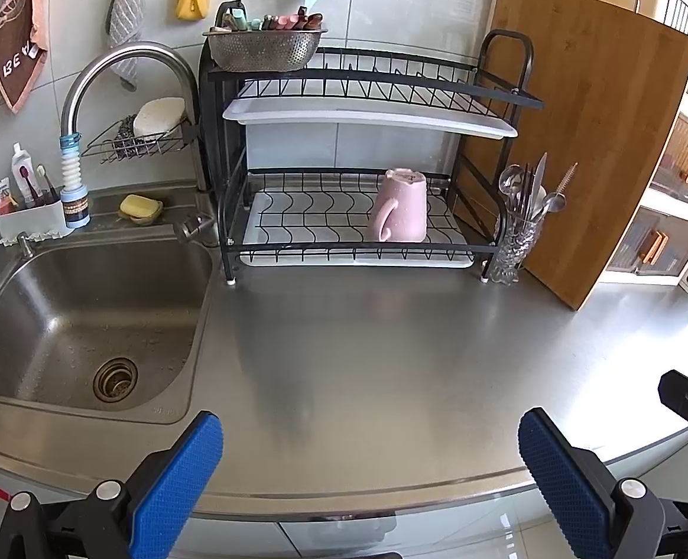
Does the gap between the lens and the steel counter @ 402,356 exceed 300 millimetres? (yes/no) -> yes
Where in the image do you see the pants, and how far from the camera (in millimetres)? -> No pants in view, so I can't say.
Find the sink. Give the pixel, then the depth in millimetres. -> 77,321, 705 millimetres
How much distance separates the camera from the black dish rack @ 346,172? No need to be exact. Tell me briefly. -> 679 millimetres from the camera.
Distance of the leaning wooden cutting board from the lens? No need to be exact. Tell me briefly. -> Roughly 422 millimetres.
